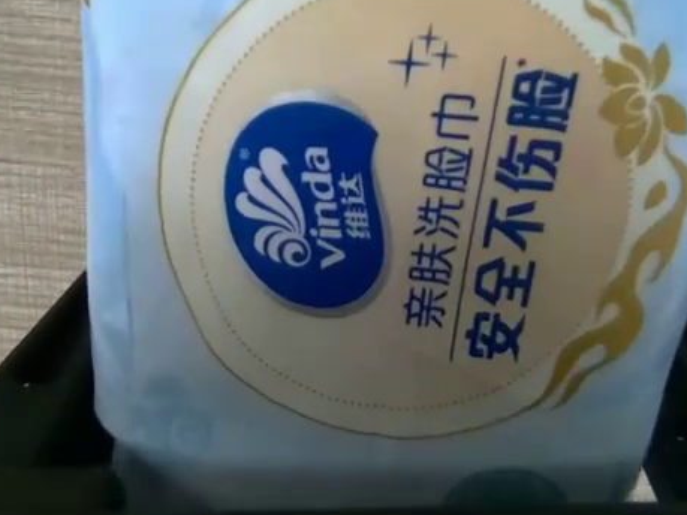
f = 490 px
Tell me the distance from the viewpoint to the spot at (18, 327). 16.5 cm
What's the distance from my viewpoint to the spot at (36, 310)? 16.4 cm
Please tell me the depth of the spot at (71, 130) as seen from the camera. 15.0 cm
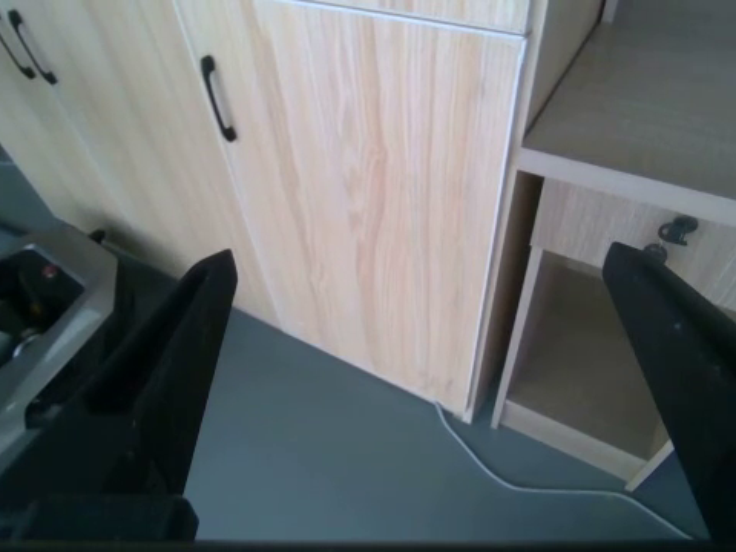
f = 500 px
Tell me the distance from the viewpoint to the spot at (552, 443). 99.4 cm
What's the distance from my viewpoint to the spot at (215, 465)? 97.8 cm
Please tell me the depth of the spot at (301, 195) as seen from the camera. 73.8 cm
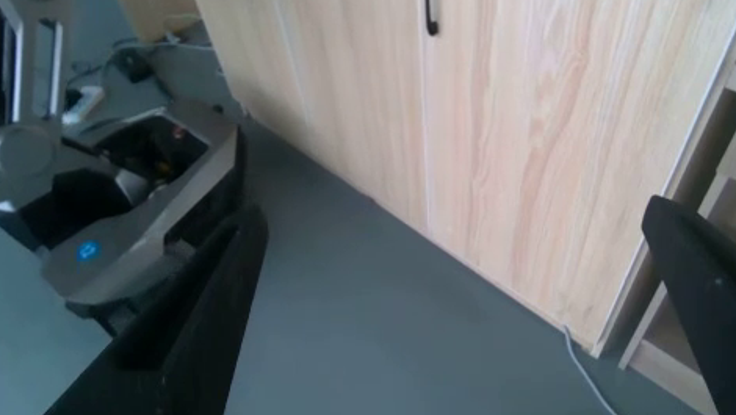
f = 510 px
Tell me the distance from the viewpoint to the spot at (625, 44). 59.0 cm
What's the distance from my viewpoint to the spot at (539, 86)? 70.6 cm
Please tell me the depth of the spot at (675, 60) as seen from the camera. 55.8 cm
